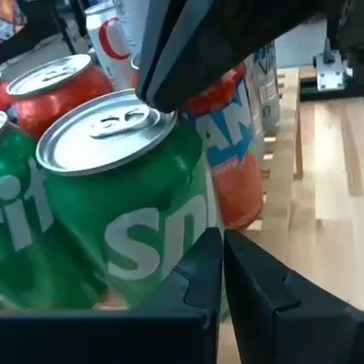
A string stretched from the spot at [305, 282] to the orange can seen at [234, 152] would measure 0.121 meters.
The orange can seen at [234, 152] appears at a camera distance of 0.182 meters.
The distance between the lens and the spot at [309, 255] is 0.388 meters.
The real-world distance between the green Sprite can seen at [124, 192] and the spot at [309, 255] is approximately 0.341 meters.
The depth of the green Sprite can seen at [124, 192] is 0.106 meters.
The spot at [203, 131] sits 0.168 meters from the camera.
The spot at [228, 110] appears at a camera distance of 0.166 meters.
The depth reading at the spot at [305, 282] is 0.067 meters.
